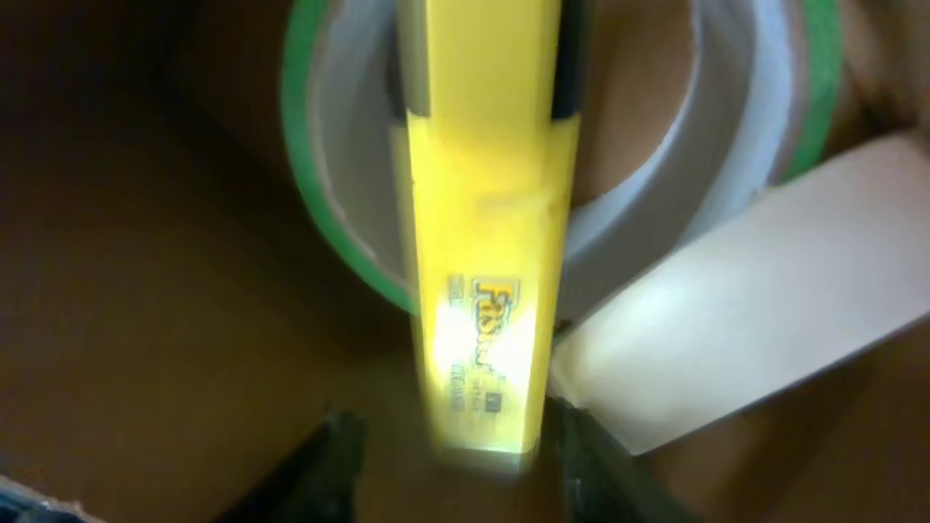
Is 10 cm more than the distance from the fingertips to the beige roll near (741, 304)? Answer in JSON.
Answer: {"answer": true}
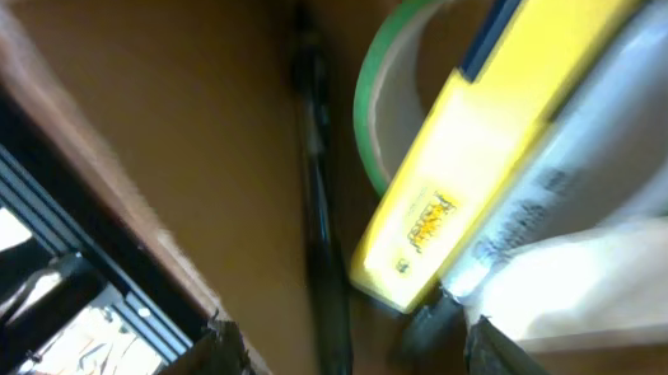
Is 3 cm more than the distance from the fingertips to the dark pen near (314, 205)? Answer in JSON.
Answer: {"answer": false}
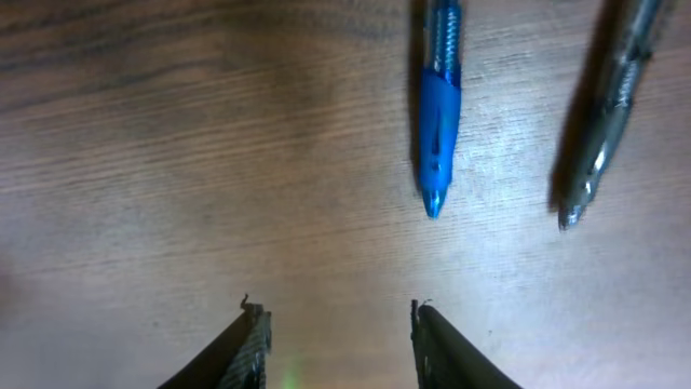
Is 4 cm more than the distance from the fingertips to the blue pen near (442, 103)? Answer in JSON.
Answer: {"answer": false}
